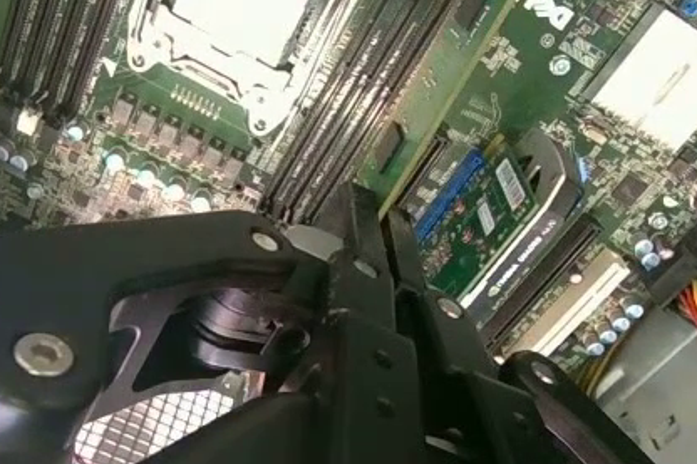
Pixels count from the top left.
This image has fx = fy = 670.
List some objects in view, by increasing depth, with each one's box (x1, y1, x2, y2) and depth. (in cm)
1. black RAM slot: [481, 214, 601, 350], 29.5 cm
2. multicolored wire bundle: [576, 330, 632, 397], 33.7 cm

